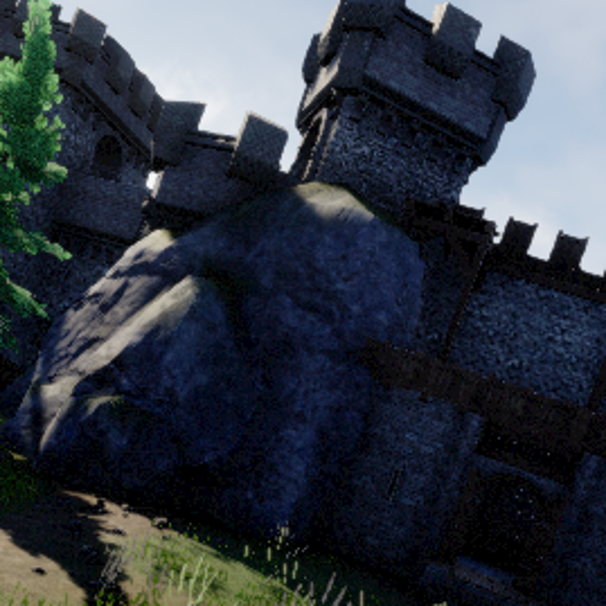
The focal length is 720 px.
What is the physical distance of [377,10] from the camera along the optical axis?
24698 millimetres

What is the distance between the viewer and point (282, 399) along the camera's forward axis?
18.7 m

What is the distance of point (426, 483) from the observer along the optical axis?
61.4ft

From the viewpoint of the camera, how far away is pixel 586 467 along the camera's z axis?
1780cm

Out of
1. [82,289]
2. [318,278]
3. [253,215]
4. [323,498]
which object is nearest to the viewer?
[323,498]

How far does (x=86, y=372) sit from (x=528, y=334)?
15.4 meters

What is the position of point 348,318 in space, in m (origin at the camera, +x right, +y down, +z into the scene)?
(1.26, 0.57, 20.22)

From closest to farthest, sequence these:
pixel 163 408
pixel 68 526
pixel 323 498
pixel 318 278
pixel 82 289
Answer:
pixel 68 526
pixel 163 408
pixel 323 498
pixel 318 278
pixel 82 289

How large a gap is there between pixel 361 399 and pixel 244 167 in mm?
8581

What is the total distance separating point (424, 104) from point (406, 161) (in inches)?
71.2

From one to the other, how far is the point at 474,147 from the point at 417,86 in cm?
278

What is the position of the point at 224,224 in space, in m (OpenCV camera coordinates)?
(-2.36, -2.17, 22.58)

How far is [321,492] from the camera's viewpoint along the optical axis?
1860cm

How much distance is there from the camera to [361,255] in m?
21.2

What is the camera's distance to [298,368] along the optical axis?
19215 millimetres

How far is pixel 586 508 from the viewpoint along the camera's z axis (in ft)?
58.2

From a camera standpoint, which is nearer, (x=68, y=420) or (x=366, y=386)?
(x=68, y=420)

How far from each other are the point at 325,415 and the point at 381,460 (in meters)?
2.03

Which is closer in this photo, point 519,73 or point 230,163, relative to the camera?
point 230,163

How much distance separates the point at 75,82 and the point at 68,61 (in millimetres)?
873

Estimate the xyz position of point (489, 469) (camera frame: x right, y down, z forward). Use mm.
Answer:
(4934, 4440, 18448)

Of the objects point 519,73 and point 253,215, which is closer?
point 253,215

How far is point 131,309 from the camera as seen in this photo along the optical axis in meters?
20.5
